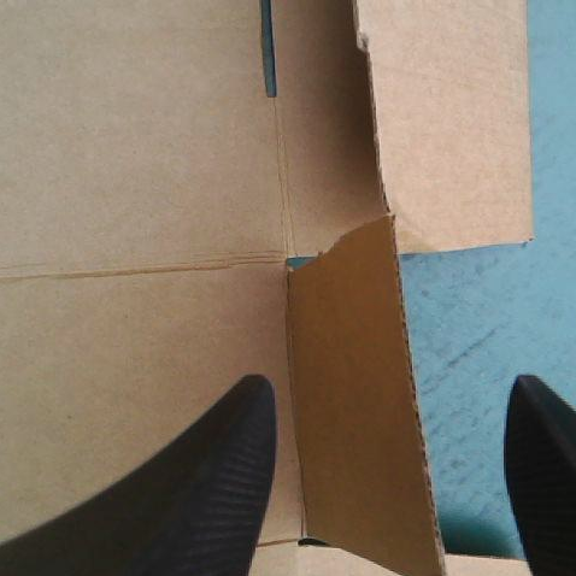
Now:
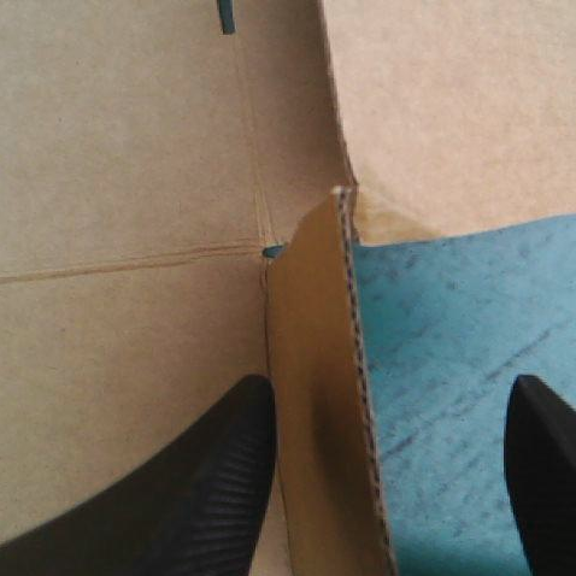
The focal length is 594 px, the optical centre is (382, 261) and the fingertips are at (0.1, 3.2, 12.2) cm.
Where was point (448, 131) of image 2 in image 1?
[442, 180]
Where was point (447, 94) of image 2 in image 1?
[442, 155]
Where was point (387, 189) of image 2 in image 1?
[406, 216]
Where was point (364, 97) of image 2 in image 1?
[395, 155]
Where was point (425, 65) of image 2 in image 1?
[430, 136]
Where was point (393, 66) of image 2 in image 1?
[411, 136]
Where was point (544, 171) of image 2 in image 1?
[499, 211]
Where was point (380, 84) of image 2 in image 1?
[404, 148]
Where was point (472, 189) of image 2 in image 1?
[455, 220]
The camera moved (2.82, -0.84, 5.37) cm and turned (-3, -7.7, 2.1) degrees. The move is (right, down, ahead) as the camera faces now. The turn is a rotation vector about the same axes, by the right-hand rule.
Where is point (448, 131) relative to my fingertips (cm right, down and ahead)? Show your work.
Same point in image 1: (442, 180)
Lens distortion: small
With the camera's turn undone = (442, 180) rotated by (3, 7.7, -2.1) degrees = (521, 142)
Disparity in x = 521 − 448 = 73 px
Pixels from centre = 521 − 382 = 139 px
Depth = (focal length × move right − pixels from centre × move ahead) / disparity = (594 × 2.82 − 139 × 5.37) / 73 = (1675.08 − 746.43) / 73 = 928.65 / 73 = 12.7 cm
Right of the camera = (x − centre x) × depth / focal length = (448 − 382) × 12.7 / 594 = 1.4 cm
Down from the camera = (y − centre y) × depth / focal length = (131 − 261) × 12.7 / 594 = -2.8 cm
Offset = (right, down, depth) − fingertips = (1.4, -2.8, 12.7) − (0.1, 3.2, 12.2) = (1.3, -6.0, 0.5) cm
Between the fingers? no
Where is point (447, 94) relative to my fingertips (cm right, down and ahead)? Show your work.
Same point in image 1: (442, 155)
Lens distortion: small
With the camera's turn undone = (442, 155) rotated by (3, 7.7, -2.1) degrees = (521, 116)
Disparity in x = 521 − 447 = 74 px
Pixels from centre = 521 − 382 = 139 px
Depth = (focal length × move right − pixels from centre × move ahead) / disparity = (594 × 2.82 − 139 × 5.37) / 74 = (1675.08 − 746.43) / 74 = 928.65 / 74 = 12.5 cm
Right of the camera = (x − centre x) × depth / focal length = (447 − 382) × 12.5 / 594 = 1.4 cm
Down from the camera = (y − centre y) × depth / focal length = (94 − 261) × 12.5 / 594 = -3.5 cm
Offset = (right, down, depth) − fingertips = (1.4, -3.5, 12.5) − (0.1, 3.2, 12.2) = (1.3, -6.7, 0.3) cm
Between the fingers? no
